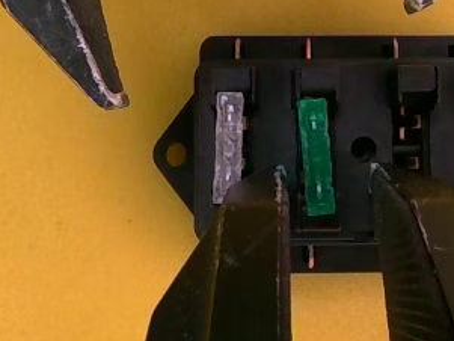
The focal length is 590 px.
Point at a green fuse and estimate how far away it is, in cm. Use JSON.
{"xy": [312, 109], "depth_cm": 11.2}
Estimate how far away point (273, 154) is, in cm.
11.4
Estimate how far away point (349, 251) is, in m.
0.122
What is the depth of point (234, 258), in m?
0.070
